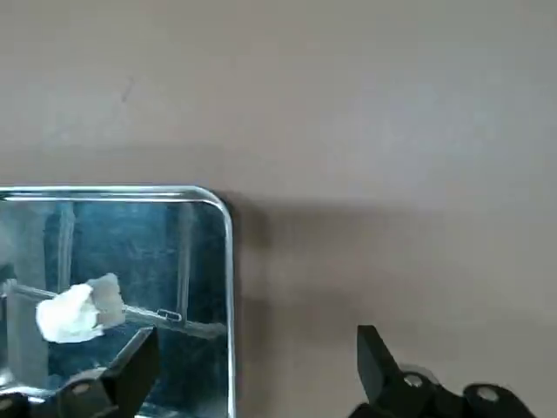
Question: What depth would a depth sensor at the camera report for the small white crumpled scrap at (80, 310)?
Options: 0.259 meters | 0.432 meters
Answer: 0.259 meters

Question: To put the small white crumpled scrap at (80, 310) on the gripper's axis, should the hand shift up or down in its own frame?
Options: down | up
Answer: down

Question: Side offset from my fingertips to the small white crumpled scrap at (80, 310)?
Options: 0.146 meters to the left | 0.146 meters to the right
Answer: 0.146 meters to the left

